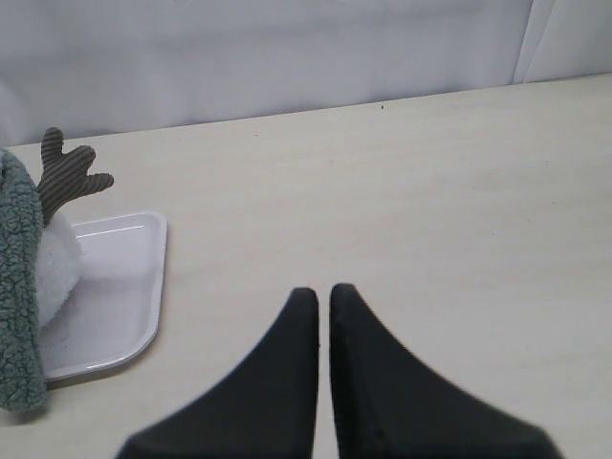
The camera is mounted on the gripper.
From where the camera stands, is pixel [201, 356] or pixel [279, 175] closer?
pixel [201, 356]

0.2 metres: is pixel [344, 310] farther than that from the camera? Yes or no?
no

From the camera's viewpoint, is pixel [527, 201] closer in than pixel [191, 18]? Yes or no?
yes

